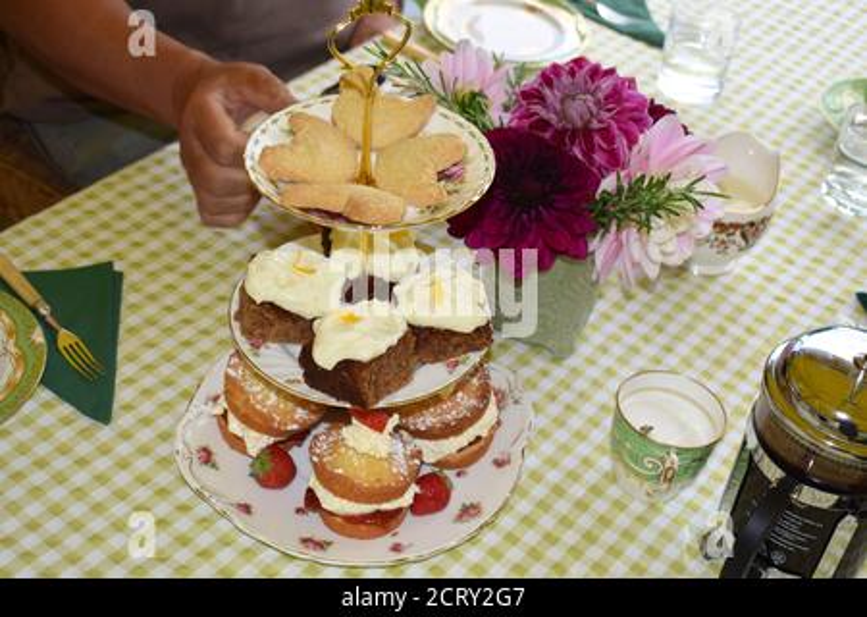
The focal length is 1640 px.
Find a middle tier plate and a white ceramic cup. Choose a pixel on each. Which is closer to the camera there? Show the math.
Middle tier plate: pixel (293, 378), depth ≈ 106.8 cm
White ceramic cup: pixel (740, 203), depth ≈ 132.1 cm
Comparison: 106.8 < 132.1
Closer: middle tier plate
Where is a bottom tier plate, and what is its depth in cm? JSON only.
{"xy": [307, 525], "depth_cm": 113.0}
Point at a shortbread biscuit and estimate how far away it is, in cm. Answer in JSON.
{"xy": [347, 201], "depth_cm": 97.4}
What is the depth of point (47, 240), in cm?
132.5
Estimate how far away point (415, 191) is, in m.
1.001
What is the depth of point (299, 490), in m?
1.156
